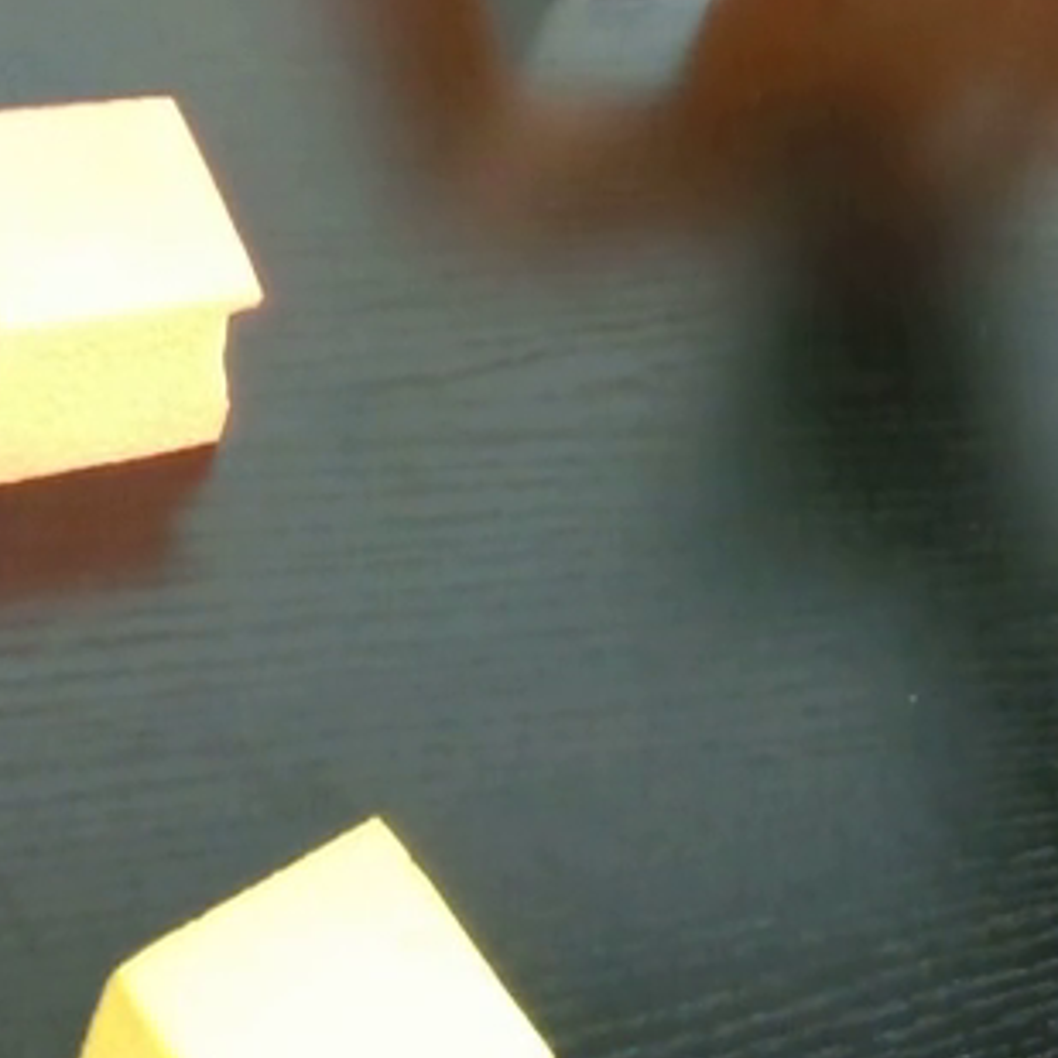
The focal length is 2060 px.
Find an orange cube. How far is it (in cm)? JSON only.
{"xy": [73, 261], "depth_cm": 28.0}
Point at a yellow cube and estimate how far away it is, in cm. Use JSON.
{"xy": [316, 1049], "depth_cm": 23.1}
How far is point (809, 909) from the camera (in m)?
0.308
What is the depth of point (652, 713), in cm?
31.7
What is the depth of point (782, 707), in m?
0.327
